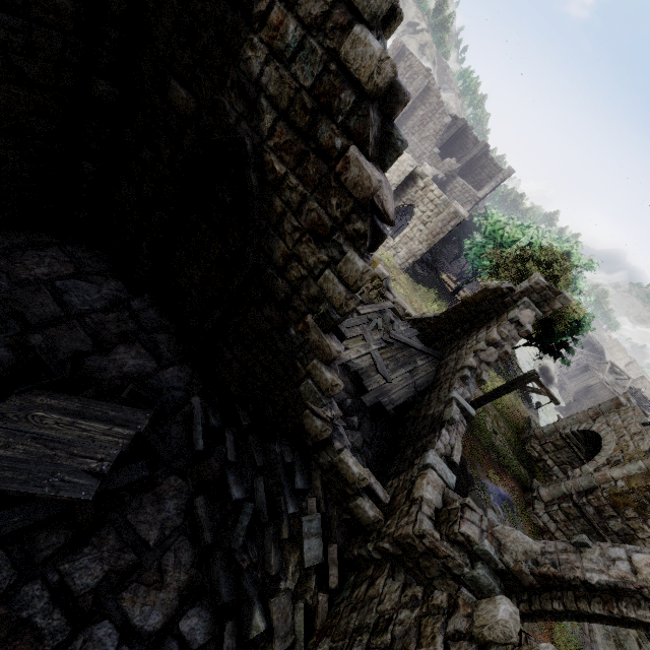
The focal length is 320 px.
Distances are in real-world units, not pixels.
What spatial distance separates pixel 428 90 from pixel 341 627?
156 feet

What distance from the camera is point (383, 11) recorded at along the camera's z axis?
3469 mm

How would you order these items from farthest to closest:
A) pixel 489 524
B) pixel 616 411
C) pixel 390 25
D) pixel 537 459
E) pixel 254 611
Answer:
pixel 537 459
pixel 616 411
pixel 489 524
pixel 254 611
pixel 390 25

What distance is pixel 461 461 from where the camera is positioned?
1196 cm

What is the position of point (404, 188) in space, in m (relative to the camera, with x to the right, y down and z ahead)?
(5.91, -10.13, 24.11)

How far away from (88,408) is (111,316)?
2.25m

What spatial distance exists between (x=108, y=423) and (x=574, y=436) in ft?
75.2

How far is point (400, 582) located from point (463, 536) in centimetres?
115

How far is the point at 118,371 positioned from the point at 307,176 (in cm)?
475

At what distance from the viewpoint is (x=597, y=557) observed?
176 inches

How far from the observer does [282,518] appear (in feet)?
17.8

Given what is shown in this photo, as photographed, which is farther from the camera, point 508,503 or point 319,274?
point 508,503

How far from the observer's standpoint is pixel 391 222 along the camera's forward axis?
4.33 m

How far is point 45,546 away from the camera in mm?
4082

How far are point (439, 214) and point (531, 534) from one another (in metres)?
19.7

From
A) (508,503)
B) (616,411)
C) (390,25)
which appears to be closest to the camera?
(390,25)

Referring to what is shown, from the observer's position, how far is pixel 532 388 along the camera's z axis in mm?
12156

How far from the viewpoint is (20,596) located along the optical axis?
374 cm

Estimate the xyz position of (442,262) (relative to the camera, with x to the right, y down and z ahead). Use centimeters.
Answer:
(1638, -872, 4538)

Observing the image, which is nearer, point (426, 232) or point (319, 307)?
point (319, 307)

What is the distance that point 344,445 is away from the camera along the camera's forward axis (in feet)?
19.5

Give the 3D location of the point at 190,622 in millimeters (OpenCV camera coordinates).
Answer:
(-1852, 4088, 4473)

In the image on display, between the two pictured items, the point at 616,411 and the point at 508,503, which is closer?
the point at 508,503
